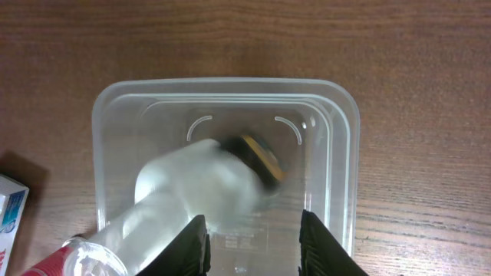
<question>Suppose a camera move to centre the container at [169, 119] is too large. Which side of centre will the container at [169, 119] end up on, right or left?
a: left
b: right</question>
<answer>b: right</answer>
<question>Which image half, right or left, should the arm drop a lid in so it shares a side with the part of the white box at [14, 191]?
a: right
b: left</question>
<answer>b: left</answer>
<question>If the photo were rotated 360 degrees, which side would the container at [169, 119] end up on, right or left?
a: left
b: right</question>
<answer>a: left</answer>
<question>Would taping a card over the left half of the image leave the white box at [14, 191] mostly uncovered?
a: no
b: yes</question>
<answer>a: no</answer>
